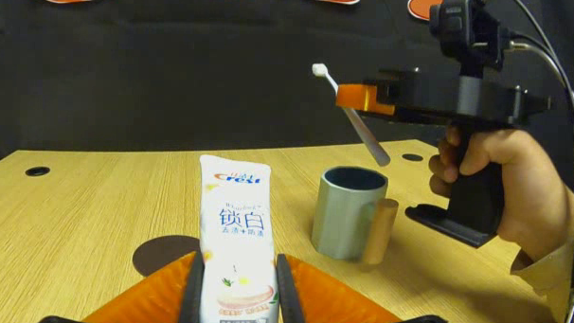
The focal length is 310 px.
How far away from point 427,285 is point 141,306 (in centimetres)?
15.9

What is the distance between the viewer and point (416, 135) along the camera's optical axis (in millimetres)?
441

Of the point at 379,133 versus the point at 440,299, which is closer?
the point at 440,299

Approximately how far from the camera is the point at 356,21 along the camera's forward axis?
0.316 metres

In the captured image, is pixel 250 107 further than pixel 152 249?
Yes

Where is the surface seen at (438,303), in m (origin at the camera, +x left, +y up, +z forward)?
(-0.092, -0.097, 0.145)

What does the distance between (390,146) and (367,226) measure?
261mm

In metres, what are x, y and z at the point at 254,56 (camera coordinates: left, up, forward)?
(0.032, 0.125, 0.298)

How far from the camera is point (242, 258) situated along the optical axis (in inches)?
4.56

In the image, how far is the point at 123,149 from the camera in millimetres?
305

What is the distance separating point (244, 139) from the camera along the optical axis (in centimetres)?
34.7

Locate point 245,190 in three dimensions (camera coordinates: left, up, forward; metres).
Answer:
(0.018, -0.015, 0.137)

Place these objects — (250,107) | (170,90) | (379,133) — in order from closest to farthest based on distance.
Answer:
(170,90) → (250,107) → (379,133)

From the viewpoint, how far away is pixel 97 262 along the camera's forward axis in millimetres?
147

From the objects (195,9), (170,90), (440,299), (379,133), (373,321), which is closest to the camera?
(373,321)

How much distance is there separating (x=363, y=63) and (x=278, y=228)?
0.821 ft

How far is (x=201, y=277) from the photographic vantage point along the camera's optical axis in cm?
10.8

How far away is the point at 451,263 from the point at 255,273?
14.7cm

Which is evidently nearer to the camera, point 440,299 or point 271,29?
point 440,299

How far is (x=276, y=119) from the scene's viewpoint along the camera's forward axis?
34.5cm

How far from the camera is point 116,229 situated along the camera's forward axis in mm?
182

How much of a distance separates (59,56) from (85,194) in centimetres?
16.6

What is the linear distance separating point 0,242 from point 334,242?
0.737ft
